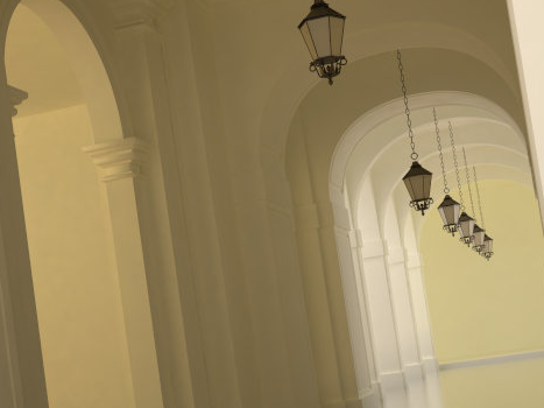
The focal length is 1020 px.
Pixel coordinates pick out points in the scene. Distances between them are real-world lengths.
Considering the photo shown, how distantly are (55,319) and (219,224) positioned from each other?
24.6 ft

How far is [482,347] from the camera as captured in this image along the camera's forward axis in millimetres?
39016

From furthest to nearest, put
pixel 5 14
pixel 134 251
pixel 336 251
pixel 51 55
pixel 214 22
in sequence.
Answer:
pixel 336 251 → pixel 51 55 → pixel 214 22 → pixel 134 251 → pixel 5 14

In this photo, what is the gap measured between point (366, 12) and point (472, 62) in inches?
183

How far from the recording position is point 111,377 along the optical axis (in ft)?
63.2

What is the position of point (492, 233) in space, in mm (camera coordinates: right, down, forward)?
(8540, 1164, 39348)

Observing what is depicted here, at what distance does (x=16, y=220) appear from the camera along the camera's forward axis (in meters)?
8.92

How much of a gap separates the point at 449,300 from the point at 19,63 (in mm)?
25889

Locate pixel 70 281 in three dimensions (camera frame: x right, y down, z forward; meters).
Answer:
(-3.87, 1.50, 19.66)

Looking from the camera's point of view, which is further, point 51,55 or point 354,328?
point 354,328

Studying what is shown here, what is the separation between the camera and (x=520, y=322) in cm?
3871

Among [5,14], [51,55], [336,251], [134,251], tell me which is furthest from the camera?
[336,251]

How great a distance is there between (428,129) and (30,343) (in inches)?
762

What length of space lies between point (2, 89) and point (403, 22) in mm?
6428

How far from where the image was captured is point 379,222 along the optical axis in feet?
89.7

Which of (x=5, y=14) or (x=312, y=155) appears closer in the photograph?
(x=5, y=14)

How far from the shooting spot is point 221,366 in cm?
1297

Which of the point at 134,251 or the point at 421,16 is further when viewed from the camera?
the point at 421,16

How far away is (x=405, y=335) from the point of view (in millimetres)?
30618

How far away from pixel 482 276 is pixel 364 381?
2164 cm

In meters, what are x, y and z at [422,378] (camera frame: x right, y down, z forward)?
(4.52, 5.23, 30.25)

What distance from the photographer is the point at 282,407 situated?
1371 centimetres

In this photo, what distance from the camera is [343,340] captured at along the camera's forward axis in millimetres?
18118
